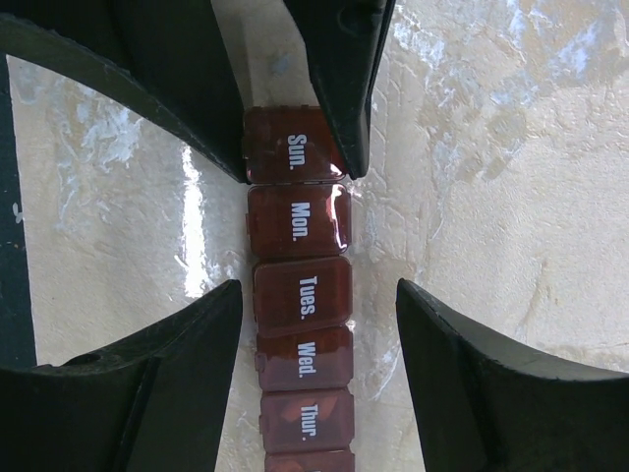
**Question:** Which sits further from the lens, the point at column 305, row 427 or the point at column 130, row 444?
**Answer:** the point at column 305, row 427

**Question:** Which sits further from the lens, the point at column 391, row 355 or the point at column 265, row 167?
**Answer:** the point at column 391, row 355

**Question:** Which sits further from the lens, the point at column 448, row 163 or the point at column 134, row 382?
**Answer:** the point at column 448, row 163

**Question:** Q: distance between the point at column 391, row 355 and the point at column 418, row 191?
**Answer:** approximately 3.1 in

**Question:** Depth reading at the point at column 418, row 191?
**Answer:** approximately 6.8 in

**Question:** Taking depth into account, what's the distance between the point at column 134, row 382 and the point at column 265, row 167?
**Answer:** approximately 3.7 in

